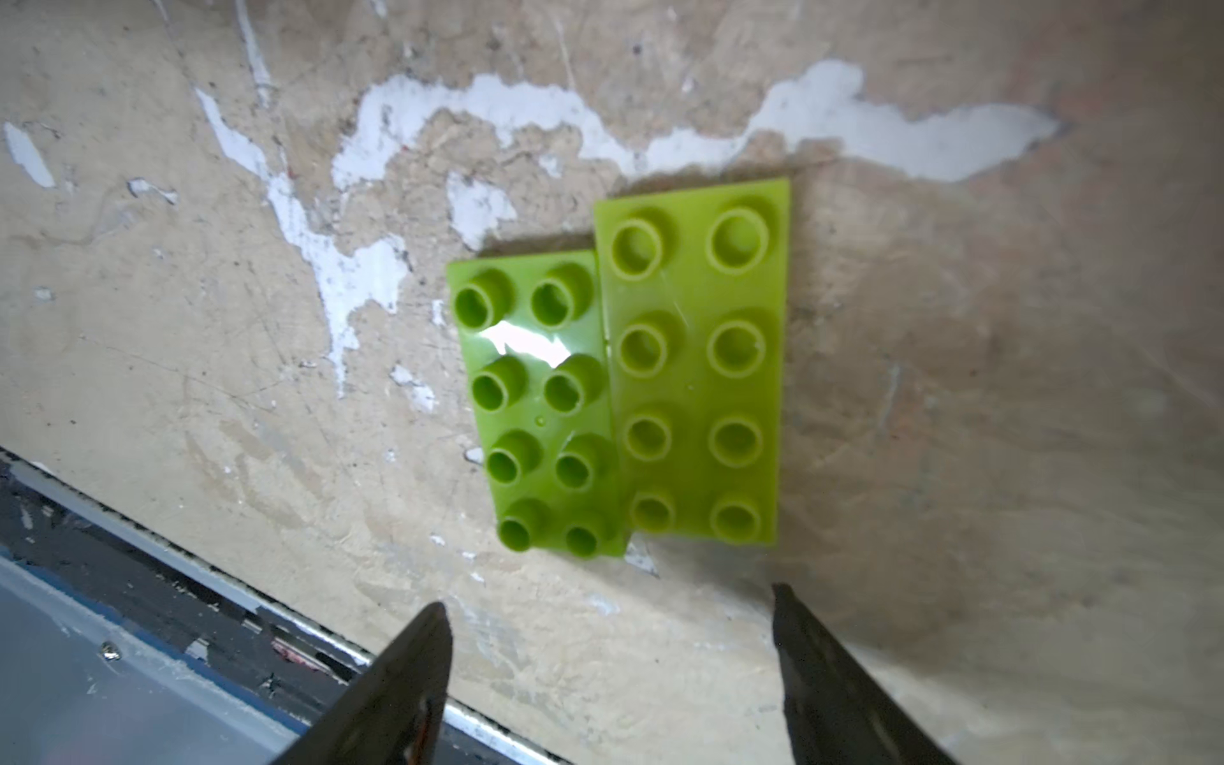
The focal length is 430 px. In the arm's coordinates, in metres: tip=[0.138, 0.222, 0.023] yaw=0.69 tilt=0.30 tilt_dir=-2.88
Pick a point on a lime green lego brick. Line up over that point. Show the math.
Lime green lego brick: at (695, 250)
Where the gripper would land: (630, 569)
Gap right in the picture ≈ 0.013 m
Gap up in the picture ≈ 0.075 m
Picture right, in the arm's axes = (cos(yaw), sin(yaw)) = (cos(0.69), sin(0.69)) = (0.771, 0.637)
Picture up, in the arm's axes = (-sin(yaw), cos(yaw)) = (-0.637, 0.771)
Move = gap right × picture right + gap up × picture up = 0.013 × (0.771, 0.637) + 0.075 × (-0.637, 0.771) = (-0.038, 0.066) m
New position = tip + move = (0.138, 0.222) + (-0.038, 0.066) = (0.100, 0.288) m
Length of the move = √((-0.038)² + 0.066²) = 0.076 m
Already lined up (within 0.02 m)? 0.076 ≥ 0.02, so no
